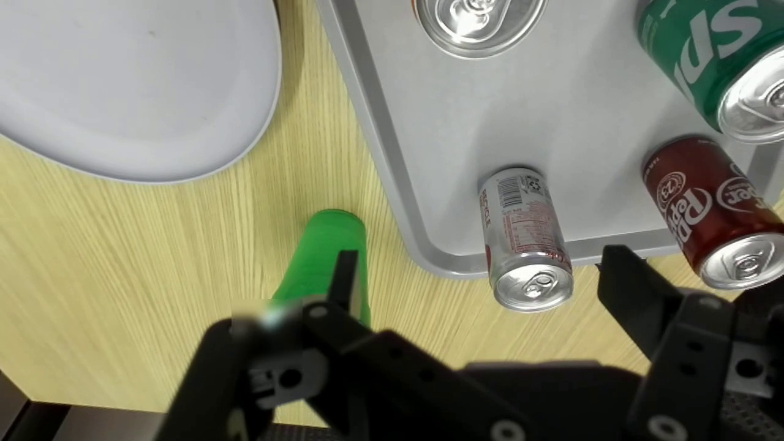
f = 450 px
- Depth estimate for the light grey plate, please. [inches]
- 12.7 inches.
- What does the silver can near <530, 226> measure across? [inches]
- 2.1 inches.
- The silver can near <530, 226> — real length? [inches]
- 4.4 inches.
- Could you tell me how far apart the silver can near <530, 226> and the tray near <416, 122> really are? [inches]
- 4.5 inches.
